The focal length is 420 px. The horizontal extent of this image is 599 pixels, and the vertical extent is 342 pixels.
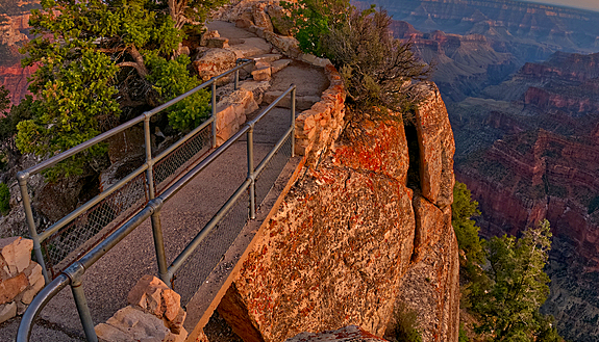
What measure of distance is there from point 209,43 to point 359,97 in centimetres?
570

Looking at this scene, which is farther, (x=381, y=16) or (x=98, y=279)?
(x=381, y=16)

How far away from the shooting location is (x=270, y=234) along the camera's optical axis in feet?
19.4

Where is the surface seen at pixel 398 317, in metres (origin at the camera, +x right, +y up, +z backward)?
(2.37, -3.54, -10.59)

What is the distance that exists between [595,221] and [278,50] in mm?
54397

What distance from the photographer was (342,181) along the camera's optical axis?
26.1 ft

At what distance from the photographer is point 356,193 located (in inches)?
327

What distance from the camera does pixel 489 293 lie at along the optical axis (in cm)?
1798

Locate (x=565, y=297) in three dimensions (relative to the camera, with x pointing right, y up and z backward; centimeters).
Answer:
(2891, -1374, -4844)

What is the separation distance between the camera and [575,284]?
50094mm

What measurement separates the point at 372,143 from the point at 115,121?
22.8 ft

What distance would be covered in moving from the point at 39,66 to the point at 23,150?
88.0 inches

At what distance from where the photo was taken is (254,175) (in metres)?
4.92

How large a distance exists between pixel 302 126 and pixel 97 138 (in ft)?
13.8

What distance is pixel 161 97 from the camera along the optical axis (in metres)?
10.1

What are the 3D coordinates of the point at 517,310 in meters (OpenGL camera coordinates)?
(8.25, -5.27, -16.81)

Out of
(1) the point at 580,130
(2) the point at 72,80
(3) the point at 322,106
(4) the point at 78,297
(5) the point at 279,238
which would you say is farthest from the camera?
(1) the point at 580,130

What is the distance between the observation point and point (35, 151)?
1012cm

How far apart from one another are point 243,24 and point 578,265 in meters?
52.1

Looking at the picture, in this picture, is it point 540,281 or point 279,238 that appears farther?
point 540,281

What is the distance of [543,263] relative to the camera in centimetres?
1714

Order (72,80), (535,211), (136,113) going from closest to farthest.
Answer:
(72,80), (136,113), (535,211)

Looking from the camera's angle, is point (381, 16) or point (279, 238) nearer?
point (279, 238)
